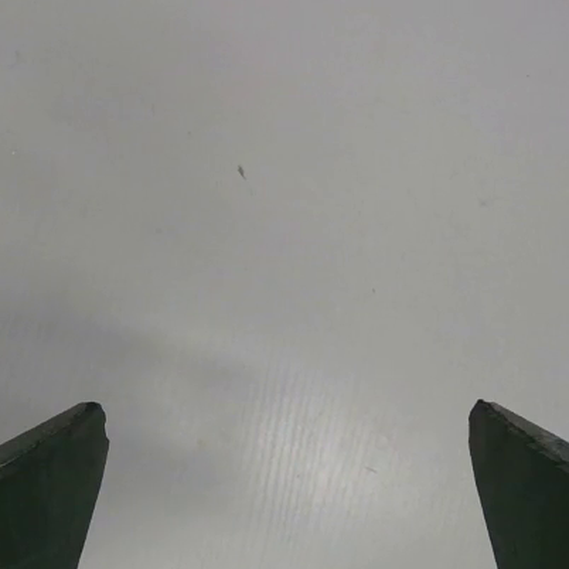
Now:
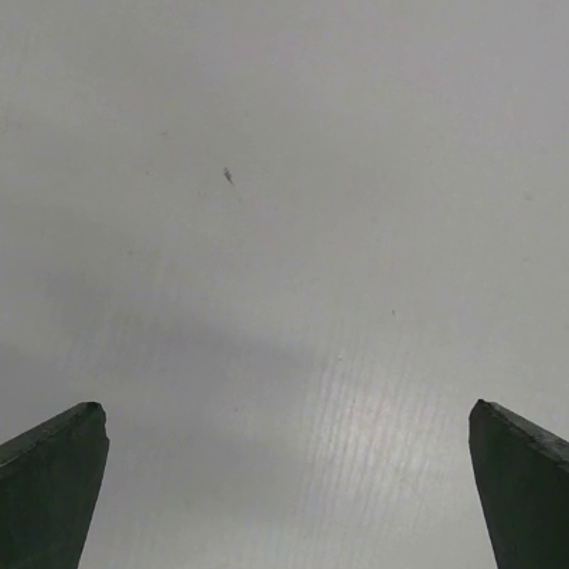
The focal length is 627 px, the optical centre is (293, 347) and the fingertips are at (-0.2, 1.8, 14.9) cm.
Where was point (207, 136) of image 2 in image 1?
[224, 138]
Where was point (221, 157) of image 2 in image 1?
[236, 156]
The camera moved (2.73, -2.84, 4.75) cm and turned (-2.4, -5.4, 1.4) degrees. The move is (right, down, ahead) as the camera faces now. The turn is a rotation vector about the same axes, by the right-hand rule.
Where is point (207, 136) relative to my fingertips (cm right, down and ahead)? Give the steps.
Match in image 1: (224, 138)
Lens distortion: small
Without the rotation = (224, 138) rotated by (2.4, 5.4, -1.4) degrees = (277, 111)
Parallax in x = 277 - 207 = 70 px
Pixels from centre = 277 - 293 = -16 px
Depth = (focal length * move right - pixels from centre * move ahead) / parallax = (627 * 2.73 - (-16) * 4.75) / 70 = (1711.71 - (-76)) / 70 = 1787.71 / 70 = 25.5 cm
Right of the camera = (x - centre x) * depth / focal length = (207 - 293) * 25.5 / 627 = -3.5 cm
Down from the camera = (y - centre y) * depth / focal length = (136 - 347) * 25.5 / 627 = -8.6 cm
Offset = (right, down, depth) - fingertips = (-3.5, -8.6, 25.5) - (-0.2, 1.8, 14.9) = (-3.3, -10.4, 10.6) cm
If I closed now, would that point be between the fingertips? no
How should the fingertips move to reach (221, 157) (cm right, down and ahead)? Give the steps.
Match in image 1: (236, 156)
Lens distortion: small
Without the rotation = (236, 156) rotated by (2.4, 5.4, -1.4) degrees = (290, 129)
Parallax in x = 290 - 221 = 69 px
Pixels from centre = 290 - 293 = -3 px
Depth = (focal length * move right - pixels from centre * move ahead) / parallax = (627 * 2.73 - (-3) * 4.75) / 69 = (1711.71 - (-14.25)) / 69 = 1725.96 / 69 = 25.0 cm
Right of the camera = (x - centre x) * depth / focal length = (221 - 293) * 25.0 / 627 = -2.9 cm
Down from the camera = (y - centre y) * depth / focal length = (157 - 347) * 25.0 / 627 = -7.6 cm
Offset = (right, down, depth) - fingertips = (-2.9, -7.6, 25.0) - (-0.2, 1.8, 14.9) = (-2.7, -9.4, 10.1) cm
If I closed now, would that point be between the fingertips? no
